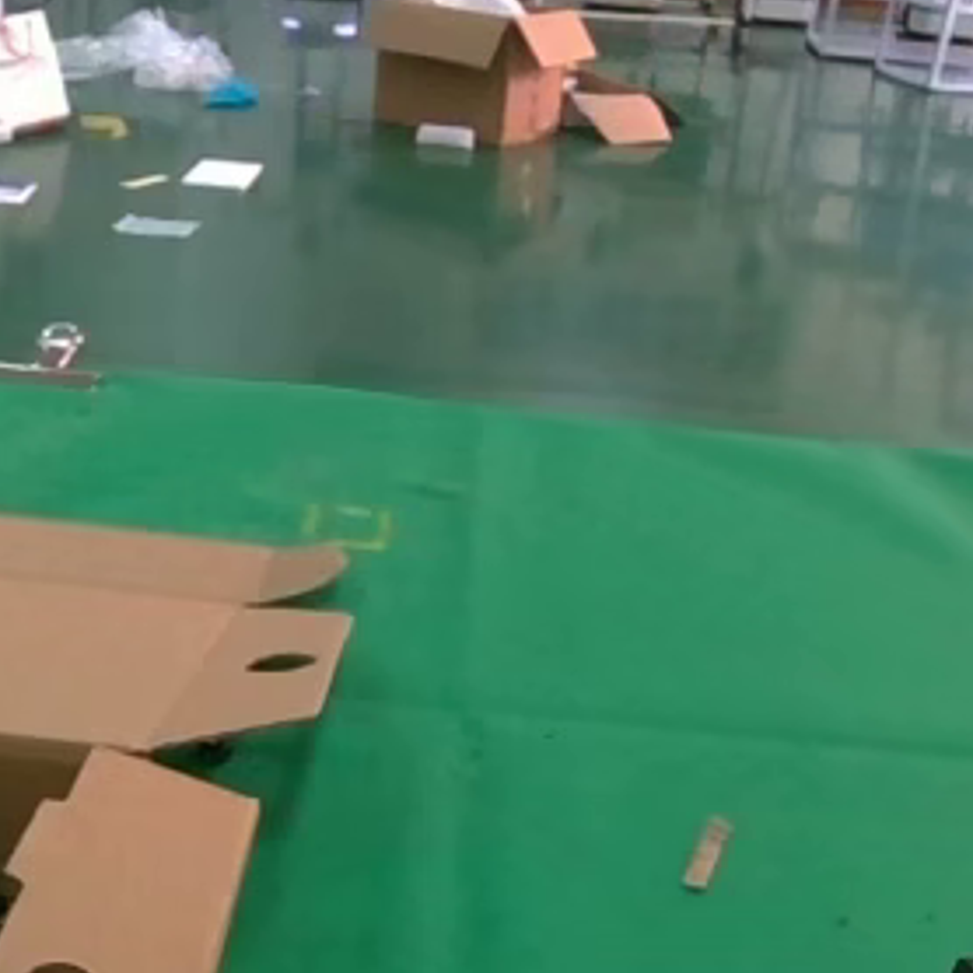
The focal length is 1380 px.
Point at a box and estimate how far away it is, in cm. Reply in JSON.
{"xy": [484, 75], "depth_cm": 395.5}
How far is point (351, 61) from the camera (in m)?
4.92
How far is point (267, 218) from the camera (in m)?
3.44
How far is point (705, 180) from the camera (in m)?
3.94
